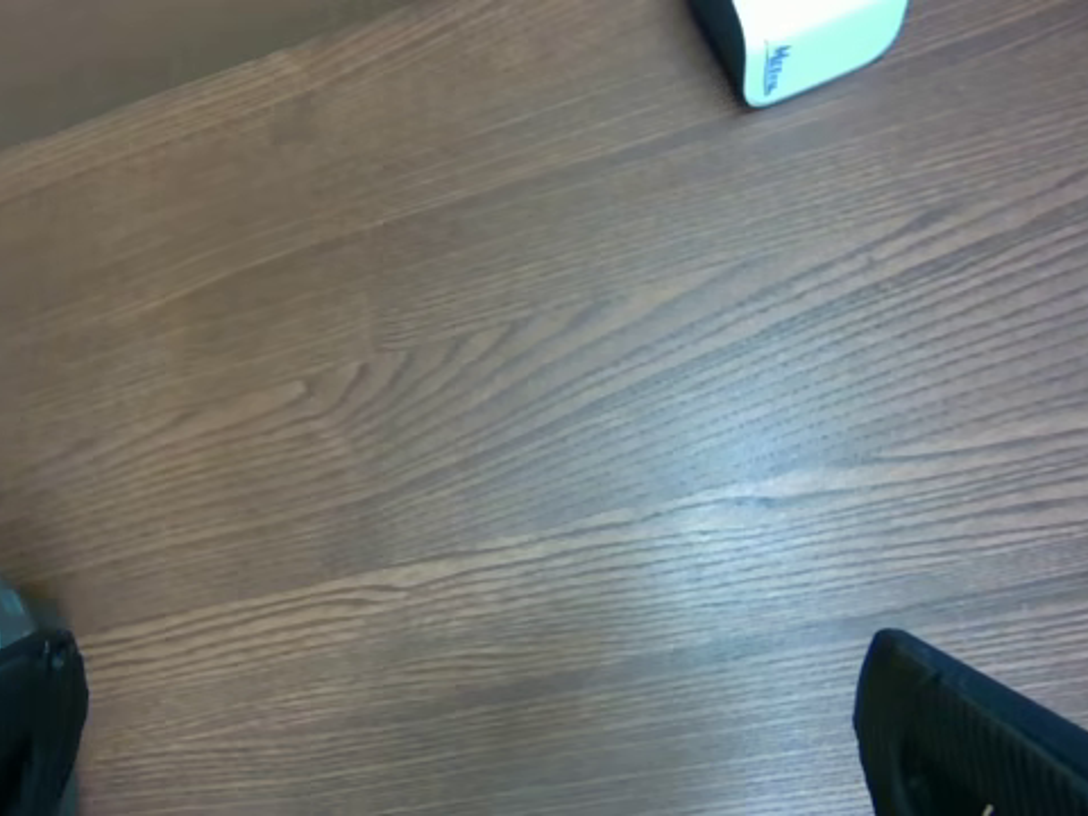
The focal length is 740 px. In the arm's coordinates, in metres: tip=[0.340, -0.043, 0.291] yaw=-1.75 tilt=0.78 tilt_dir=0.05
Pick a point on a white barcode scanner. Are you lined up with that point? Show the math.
White barcode scanner: at (789, 44)
Spot straight below the gripper: (581, 647)
Error right in the picture ≈ 0.125 m
Error up in the picture ≈ 0.308 m
Picture right, in the arm's axes = (cos(yaw), sin(yaw)) = (cos(-1.75), sin(-1.75)) = (-0.178, -0.984)
Picture up, in the arm's axes = (-sin(yaw), cos(yaw)) = (0.984, -0.178)
Move = error right × picture right + error up × picture up = 0.125 × (-0.178, -0.984) + 0.308 × (0.984, -0.178) = (0.281, -0.178) m
New position = tip + move = (0.340, -0.043) + (0.281, -0.178) = (0.621, -0.221) m
Length of the move = √(0.281² + (-0.178)²) = 0.333 m
Lined up (within 0.02 m)? 0.333 ≥ 0.02, so no
